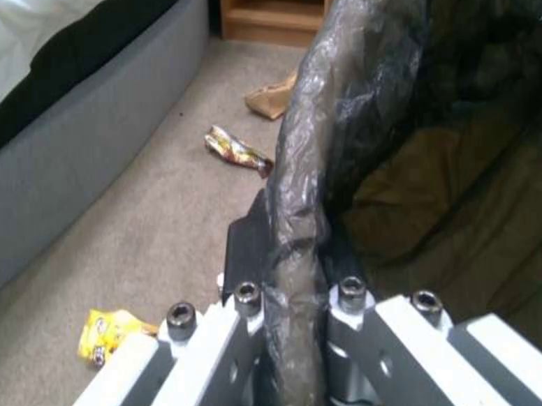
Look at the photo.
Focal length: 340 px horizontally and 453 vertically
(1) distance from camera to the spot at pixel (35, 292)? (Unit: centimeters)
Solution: 56.5 cm
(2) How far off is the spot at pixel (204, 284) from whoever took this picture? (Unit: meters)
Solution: 0.599 m
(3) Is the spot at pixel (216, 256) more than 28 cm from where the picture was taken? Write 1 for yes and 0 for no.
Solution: 1
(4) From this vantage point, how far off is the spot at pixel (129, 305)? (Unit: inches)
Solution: 22.0 in
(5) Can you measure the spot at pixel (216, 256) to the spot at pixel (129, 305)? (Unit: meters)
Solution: 0.166 m
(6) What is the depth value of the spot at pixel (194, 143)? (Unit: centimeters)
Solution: 84.6 cm
